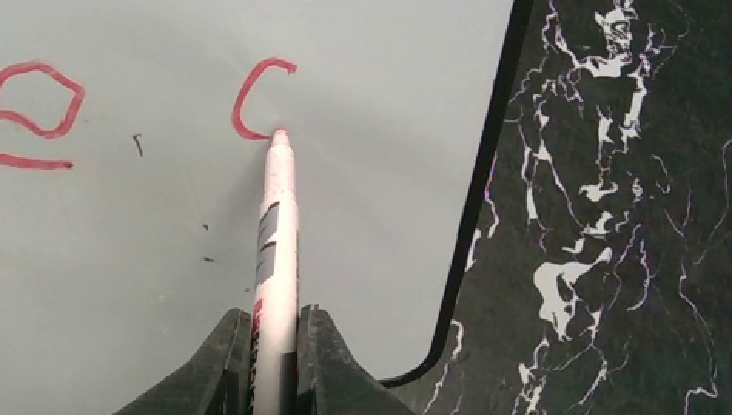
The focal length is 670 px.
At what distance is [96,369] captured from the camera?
0.753 feet

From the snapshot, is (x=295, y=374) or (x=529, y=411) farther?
(x=529, y=411)

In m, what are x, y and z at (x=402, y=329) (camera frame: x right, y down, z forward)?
(0.014, 0.047, 0.257)

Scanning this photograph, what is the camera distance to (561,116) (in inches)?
14.97

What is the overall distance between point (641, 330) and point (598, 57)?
157 mm

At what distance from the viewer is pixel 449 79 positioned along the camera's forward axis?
0.635 ft

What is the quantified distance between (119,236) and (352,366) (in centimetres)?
11.8

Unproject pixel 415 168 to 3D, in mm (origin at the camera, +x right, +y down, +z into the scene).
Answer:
(15, -12, 210)

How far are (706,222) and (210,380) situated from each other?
355 mm

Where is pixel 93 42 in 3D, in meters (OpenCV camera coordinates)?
(-0.067, -0.041, 0.161)

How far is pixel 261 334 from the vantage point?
0.434 ft

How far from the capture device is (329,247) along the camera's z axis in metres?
0.222

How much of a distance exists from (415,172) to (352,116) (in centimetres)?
3.0

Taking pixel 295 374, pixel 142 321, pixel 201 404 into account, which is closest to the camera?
pixel 201 404

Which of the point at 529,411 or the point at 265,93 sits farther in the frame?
the point at 529,411

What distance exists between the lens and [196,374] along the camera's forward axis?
101mm

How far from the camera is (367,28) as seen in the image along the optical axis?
0.584 ft

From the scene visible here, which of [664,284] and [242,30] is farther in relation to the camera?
[664,284]

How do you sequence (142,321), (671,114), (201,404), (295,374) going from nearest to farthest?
(201,404)
(295,374)
(142,321)
(671,114)

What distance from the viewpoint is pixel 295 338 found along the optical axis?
13.3cm

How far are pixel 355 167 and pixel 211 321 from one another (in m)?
0.077

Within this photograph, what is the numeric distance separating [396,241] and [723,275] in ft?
0.775

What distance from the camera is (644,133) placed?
39.1 centimetres
